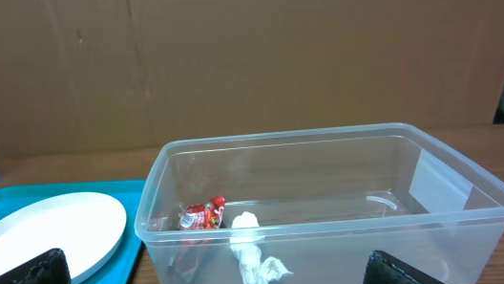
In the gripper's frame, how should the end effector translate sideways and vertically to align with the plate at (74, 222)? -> 19.5 cm to the left, 19.2 cm down
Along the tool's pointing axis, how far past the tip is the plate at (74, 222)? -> about 27.3 cm
